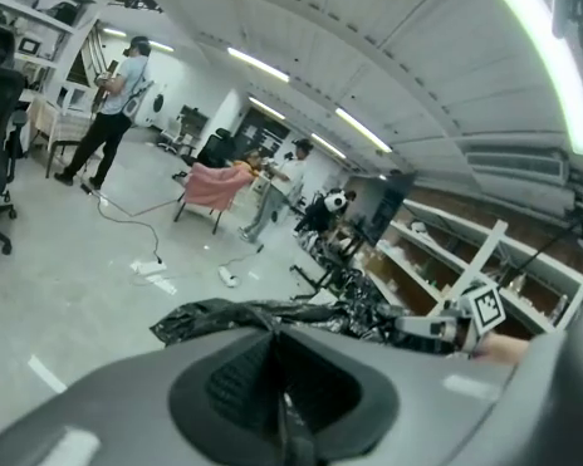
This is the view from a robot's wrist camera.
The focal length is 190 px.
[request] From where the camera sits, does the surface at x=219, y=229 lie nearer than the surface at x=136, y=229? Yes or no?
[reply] no
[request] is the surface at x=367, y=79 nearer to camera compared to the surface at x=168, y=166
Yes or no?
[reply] yes
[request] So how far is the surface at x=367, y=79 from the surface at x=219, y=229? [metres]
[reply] 3.17
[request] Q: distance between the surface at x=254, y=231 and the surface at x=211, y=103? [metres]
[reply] 3.61
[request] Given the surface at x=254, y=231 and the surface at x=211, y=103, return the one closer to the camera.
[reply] surface at x=254, y=231
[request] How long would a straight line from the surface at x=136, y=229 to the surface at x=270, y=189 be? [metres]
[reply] 1.66
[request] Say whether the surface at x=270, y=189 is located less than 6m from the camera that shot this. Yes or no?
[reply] yes
